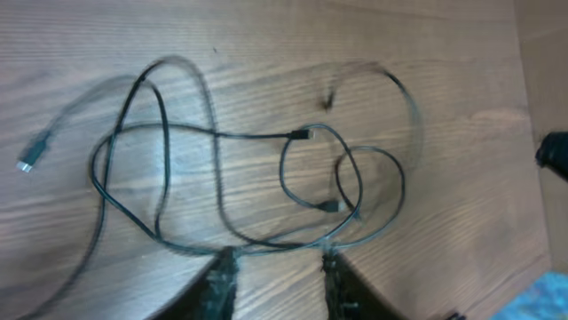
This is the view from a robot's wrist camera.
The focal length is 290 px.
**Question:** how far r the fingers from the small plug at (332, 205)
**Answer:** 341 mm

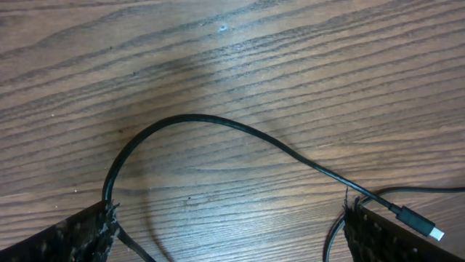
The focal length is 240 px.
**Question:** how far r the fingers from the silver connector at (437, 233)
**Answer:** 185 mm

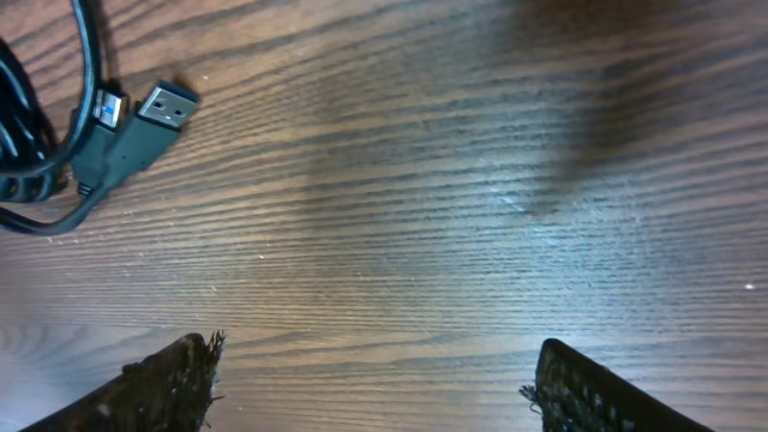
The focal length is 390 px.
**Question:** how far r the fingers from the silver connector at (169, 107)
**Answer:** 99 mm

